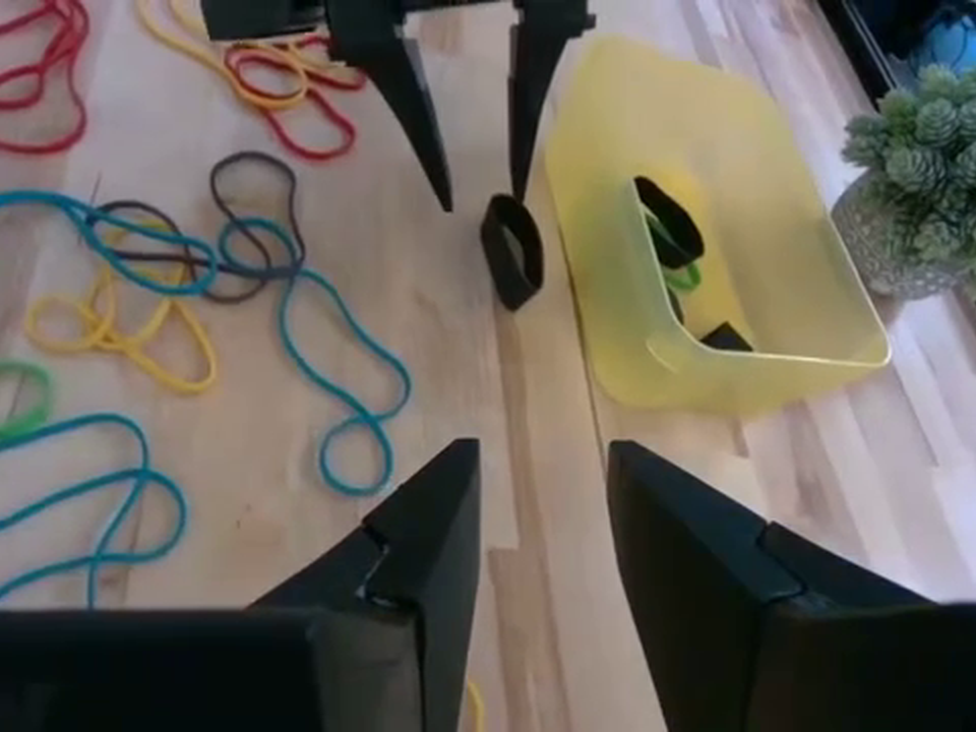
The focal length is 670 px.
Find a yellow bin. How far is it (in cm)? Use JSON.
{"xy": [665, 120], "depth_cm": 38.0}
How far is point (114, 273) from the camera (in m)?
0.242
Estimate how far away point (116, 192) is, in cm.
25.8
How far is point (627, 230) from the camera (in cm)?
28.3
